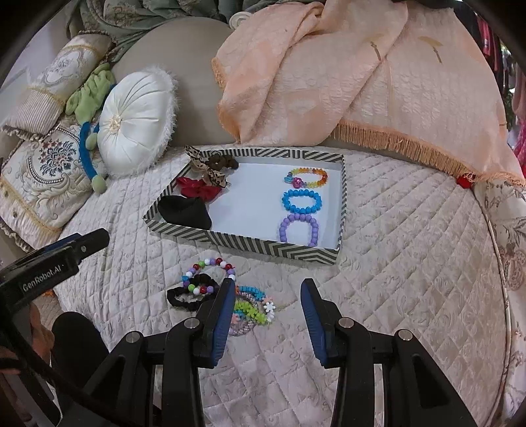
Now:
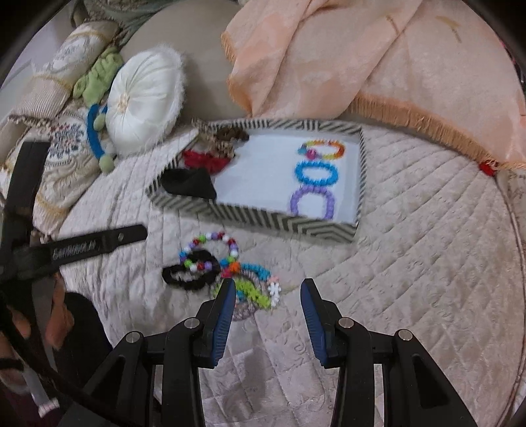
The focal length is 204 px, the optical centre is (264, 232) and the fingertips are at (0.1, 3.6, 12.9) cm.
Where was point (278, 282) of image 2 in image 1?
[272, 301]
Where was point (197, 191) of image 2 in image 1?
[194, 221]
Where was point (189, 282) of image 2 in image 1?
[193, 303]
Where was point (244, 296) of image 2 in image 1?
[244, 314]
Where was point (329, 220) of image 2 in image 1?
[314, 246]
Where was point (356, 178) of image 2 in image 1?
[338, 204]
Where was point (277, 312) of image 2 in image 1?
[273, 326]
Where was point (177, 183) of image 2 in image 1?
[174, 211]
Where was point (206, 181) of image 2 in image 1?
[202, 210]
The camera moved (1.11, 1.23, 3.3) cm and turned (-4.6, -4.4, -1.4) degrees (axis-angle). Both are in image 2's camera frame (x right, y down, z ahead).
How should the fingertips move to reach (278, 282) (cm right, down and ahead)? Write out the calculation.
Same point in image 1: (272, 301)
Lens distortion: small
With the camera's turn undone = (272, 301) rotated by (4.6, 4.4, 1.4) degrees = (286, 284)
Parallax in x = 286 − 278 = 8 px, too small to triangulate
Depth ≈ 20.0 cm
Right of the camera = (x − centre x) × depth ÷ focal length = (278 − 264) × 20.0 ÷ 204 = 1.4 cm
Down from the camera = (y − centre y) × depth ÷ focal length = (282 − 232) × 20.0 ÷ 204 = 4.9 cm
Offset = (right, down, depth) − fingertips = (1.4, 4.9, 20.0) − (0.1, 3.6, 12.9) = (1.3, 1.3, 7.1) cm
Between the fingers? no
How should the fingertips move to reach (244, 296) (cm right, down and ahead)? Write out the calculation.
Same point in image 1: (244, 314)
Lens distortion: too large to triangulate
Depth ≈ 19.4 cm
Right of the camera ≈ -2.0 cm
Down from the camera ≈ 6.3 cm
Offset = (right, down, depth) − fingertips = (-2.0, 6.3, 19.4) − (0.1, 3.6, 12.9) = (-2.1, 2.7, 6.5) cm
Between the fingers? no
